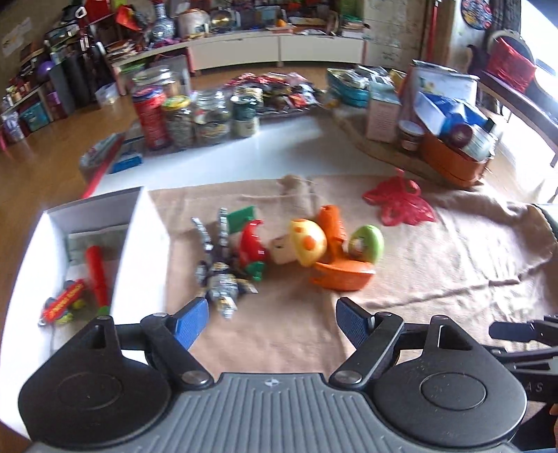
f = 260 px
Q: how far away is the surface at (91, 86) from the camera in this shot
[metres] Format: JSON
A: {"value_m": 1.780}
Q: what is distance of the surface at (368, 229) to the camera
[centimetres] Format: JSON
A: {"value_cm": 30.7}
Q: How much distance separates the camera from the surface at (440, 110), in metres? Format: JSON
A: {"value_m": 0.377}
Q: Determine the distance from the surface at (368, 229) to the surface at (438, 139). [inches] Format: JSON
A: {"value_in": 12.0}
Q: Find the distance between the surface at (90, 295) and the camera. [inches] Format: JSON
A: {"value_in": 12.1}
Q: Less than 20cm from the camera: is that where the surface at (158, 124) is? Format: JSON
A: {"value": false}
